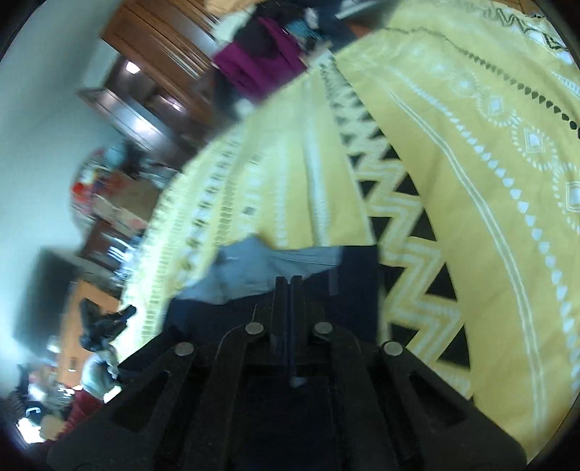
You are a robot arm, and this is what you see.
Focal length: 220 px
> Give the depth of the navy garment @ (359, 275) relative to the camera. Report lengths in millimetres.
245
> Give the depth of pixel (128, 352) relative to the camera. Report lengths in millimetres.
500
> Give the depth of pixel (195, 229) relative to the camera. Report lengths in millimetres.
622
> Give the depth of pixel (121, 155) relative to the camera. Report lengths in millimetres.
1646
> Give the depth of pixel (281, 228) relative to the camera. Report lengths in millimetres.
389
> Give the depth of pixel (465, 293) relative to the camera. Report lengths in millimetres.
156
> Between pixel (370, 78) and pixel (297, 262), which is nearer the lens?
pixel (297, 262)
